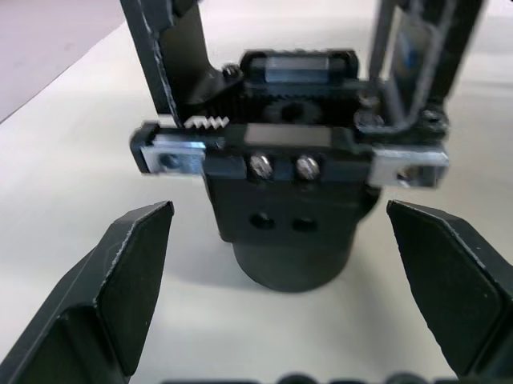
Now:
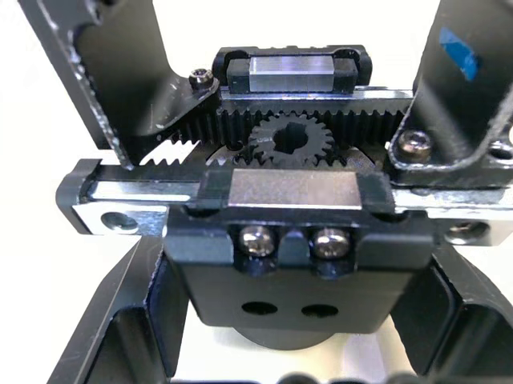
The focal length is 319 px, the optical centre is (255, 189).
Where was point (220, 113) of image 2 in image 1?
[243, 96]
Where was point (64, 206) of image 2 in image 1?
[135, 148]
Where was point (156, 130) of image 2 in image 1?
[199, 102]
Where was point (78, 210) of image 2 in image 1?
[143, 151]
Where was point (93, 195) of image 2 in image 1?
[154, 142]
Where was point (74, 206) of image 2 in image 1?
[142, 148]
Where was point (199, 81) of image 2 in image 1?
[230, 72]
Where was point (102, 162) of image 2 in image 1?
[160, 125]
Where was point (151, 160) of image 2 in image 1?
[194, 125]
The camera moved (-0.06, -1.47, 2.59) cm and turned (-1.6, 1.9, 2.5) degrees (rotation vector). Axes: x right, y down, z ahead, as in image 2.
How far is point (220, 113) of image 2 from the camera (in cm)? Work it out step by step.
In image 1: (243, 96)
Lens distortion: small
With the camera's turn undone = (243, 96) rotated by (1.6, -1.9, -2.5) degrees = (228, 87)
Disparity in y = 87 - 113 = -26 px
Pixels from centre = 87 - 189 = -102 px
Depth = (focal length × move down - pixels from centre × move ahead) / disparity = (319 × (-1.47) - (-102) × 2.59) / (-26) = (-468.93 - (-264.18)) / (-26) = -204.75 / (-26) = 7.9 cm
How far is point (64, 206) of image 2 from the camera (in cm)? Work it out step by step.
In image 1: (135, 148)
Lens distortion: small
With the camera's turn undone = (135, 148) rotated by (1.6, -1.9, -2.5) degrees = (120, 144)
Disparity in y = 144 - 206 = -62 px
Pixels from centre = 144 - 189 = -45 px
Depth = (focal length × move down - pixels from centre × move ahead) / disparity = (319 × (-1.47) - (-45) × 2.59) / (-62) = (-468.93 - (-116.55)) / (-62) = -352.38 / (-62) = 5.7 cm
